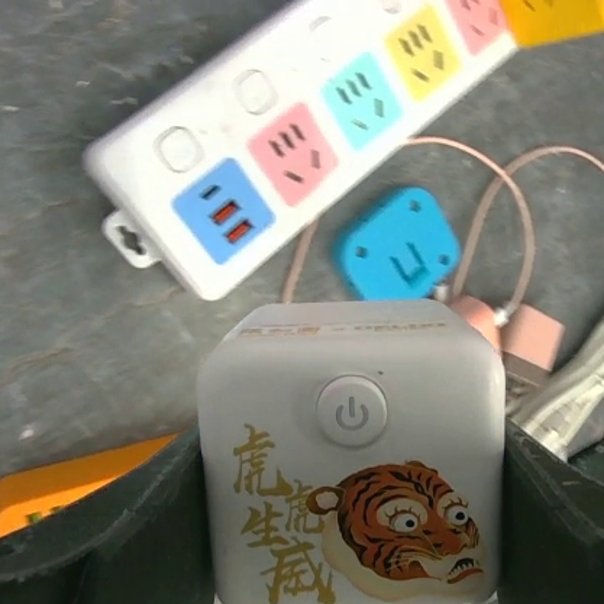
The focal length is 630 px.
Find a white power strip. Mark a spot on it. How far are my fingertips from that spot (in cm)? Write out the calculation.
Where the fingertips would meet: at (356, 428), depth ≈ 14.9 cm
White power strip: at (220, 170), depth ≈ 26.4 cm
Forward = object depth - fingertip depth = 26.4 - 14.9 = 11.5 cm
Right of the fingertips ≈ -5.9 cm
Down from the fingertips ≈ -9.4 cm
Distance = √(forward² + right² + down²) = √(11.5² + (-5.9)² + (-9.4)²) = 16.0 cm
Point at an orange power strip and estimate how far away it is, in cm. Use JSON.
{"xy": [36, 491], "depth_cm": 25.9}
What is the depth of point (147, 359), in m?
0.295
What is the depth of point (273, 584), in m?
0.116
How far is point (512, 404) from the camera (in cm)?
41.1
